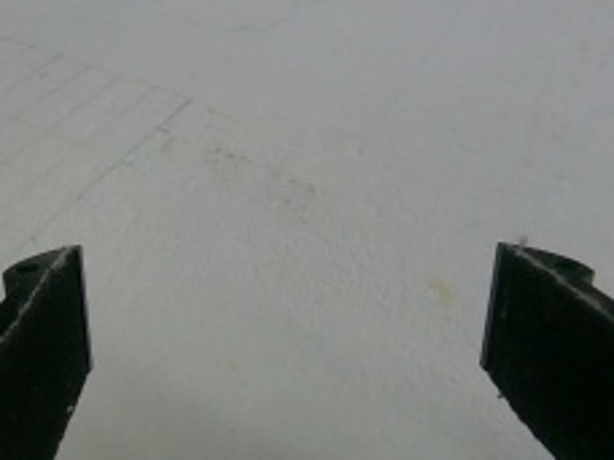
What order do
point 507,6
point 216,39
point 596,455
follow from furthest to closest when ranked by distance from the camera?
1. point 507,6
2. point 216,39
3. point 596,455

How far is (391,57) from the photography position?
0.924 ft

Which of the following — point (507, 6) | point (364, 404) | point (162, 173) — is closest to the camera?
point (364, 404)

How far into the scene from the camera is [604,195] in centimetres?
22.1

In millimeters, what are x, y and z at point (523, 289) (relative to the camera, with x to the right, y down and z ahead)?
(33, 9, 95)

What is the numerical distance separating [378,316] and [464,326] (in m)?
0.024

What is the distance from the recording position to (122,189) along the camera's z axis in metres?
0.208

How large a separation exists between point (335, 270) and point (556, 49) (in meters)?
0.176

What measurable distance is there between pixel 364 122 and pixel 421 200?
49 millimetres

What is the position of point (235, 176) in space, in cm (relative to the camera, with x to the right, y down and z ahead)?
(-2.7, -2.0, 21.6)

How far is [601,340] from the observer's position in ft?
0.259

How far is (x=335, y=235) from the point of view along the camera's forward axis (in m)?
0.198

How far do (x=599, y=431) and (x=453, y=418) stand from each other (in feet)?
0.256

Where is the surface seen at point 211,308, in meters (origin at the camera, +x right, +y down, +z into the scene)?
(-0.029, 0.023, 0.173)

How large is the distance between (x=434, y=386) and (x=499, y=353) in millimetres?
62

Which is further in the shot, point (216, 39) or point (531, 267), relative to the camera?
point (216, 39)

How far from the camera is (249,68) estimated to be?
0.270m

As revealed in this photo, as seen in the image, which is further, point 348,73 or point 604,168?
point 348,73

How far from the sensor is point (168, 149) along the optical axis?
22.6 centimetres

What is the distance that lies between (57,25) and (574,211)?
0.256 meters

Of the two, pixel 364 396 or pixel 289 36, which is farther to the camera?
pixel 289 36

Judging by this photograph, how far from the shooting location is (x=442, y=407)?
156 millimetres

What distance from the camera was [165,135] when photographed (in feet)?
0.760
